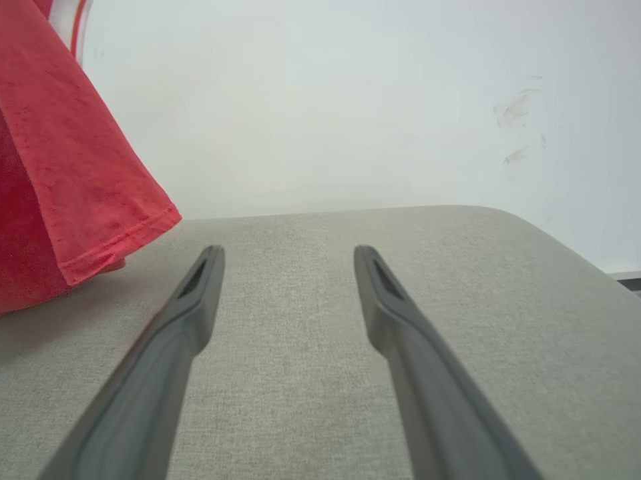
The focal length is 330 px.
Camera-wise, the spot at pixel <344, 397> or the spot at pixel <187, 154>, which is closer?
The spot at pixel <344, 397>.
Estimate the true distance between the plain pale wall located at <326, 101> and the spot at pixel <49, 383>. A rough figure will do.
About 0.55 m.
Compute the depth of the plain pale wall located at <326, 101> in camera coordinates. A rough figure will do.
About 0.58 m.
